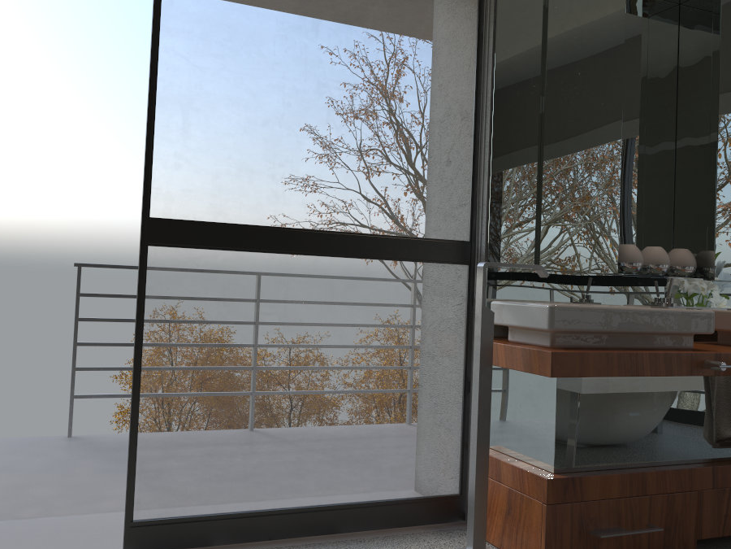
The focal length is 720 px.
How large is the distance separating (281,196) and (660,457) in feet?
9.87

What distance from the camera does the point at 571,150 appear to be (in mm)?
2896

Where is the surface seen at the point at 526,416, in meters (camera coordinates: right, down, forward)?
(0.56, 0.49, 2.51)

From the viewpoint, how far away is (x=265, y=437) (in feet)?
25.8

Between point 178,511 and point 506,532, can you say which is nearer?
point 506,532

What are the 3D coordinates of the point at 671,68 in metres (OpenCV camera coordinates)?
(1.45, -0.98, 3.43)

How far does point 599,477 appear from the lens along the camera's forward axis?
2.39 meters

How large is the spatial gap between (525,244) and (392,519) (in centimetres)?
116

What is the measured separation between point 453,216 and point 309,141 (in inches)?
99.6

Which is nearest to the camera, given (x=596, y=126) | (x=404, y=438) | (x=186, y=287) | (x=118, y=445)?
(x=596, y=126)

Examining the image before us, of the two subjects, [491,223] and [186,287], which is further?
[186,287]

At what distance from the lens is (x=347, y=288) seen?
4.67 metres

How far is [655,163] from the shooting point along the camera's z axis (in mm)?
3389

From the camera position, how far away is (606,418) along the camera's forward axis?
2.46 metres

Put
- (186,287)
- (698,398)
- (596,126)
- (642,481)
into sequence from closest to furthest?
(642,481) < (698,398) < (596,126) < (186,287)

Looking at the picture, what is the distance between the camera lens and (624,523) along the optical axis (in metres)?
2.43

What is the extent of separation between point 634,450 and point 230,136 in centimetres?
339

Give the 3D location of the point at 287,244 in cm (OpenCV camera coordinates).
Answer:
(-28, -11, 252)

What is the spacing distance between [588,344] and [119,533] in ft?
5.72

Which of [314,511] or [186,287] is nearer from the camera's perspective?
[314,511]

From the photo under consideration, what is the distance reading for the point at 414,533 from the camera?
8.66 feet

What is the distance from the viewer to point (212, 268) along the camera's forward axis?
15.5ft

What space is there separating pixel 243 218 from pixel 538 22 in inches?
101
